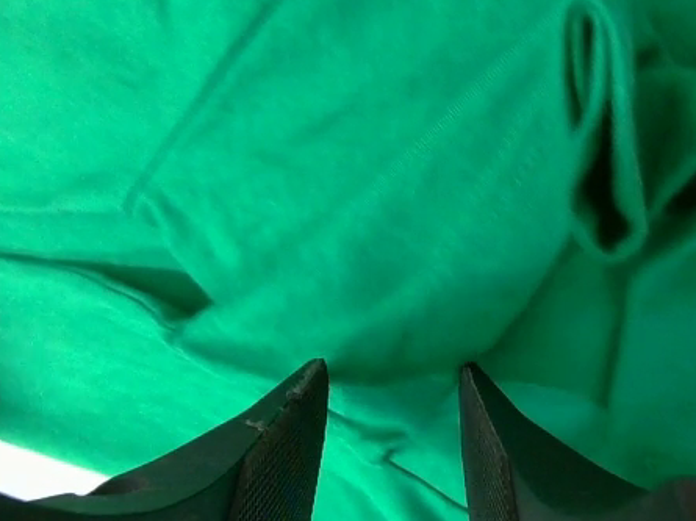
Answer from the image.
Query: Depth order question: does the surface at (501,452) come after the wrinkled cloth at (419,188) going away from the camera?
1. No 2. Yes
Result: 1
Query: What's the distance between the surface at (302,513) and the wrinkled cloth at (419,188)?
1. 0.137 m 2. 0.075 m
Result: 2
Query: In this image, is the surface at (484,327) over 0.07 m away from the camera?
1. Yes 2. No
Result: 1
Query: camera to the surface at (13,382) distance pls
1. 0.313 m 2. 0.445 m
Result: 1
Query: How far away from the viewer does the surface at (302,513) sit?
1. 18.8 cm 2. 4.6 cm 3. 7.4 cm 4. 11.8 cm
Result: 4
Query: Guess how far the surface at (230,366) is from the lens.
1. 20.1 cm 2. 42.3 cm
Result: 1
